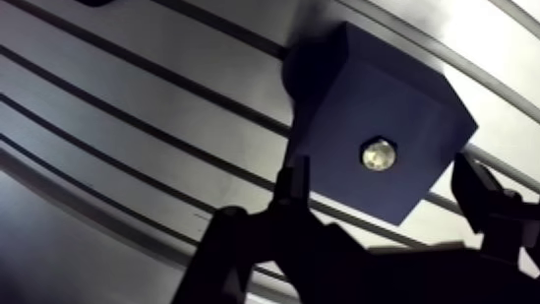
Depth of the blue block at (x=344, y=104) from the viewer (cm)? 17.2 cm
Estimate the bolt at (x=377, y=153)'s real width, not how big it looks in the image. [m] 0.018 m
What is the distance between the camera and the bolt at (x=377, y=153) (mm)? 182 mm
